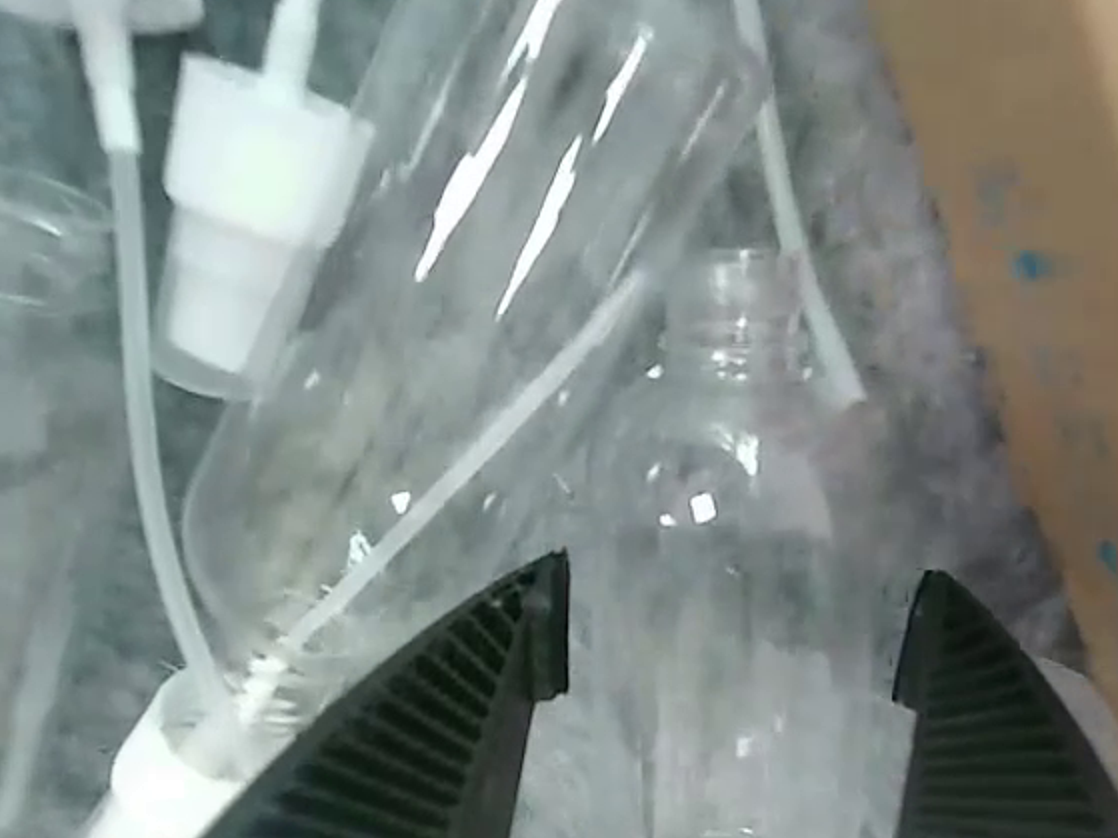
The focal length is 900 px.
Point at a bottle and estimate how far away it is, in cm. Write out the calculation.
Pixel: (731, 623)
Edge pixels: (596, 621), (846, 573)
Apparent size = √((846 - 596)² + (621 - 573)²) = 255 px
Actual size ≈ 4.3 cm
Distance = focal length · actual size / apparent size = 900 · 4.3 / 255 = 15.2 cm
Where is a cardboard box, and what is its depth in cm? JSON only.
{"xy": [1091, 101], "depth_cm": 8.9}
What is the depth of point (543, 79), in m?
0.13
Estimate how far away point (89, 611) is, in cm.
14.7
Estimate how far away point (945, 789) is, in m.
0.09
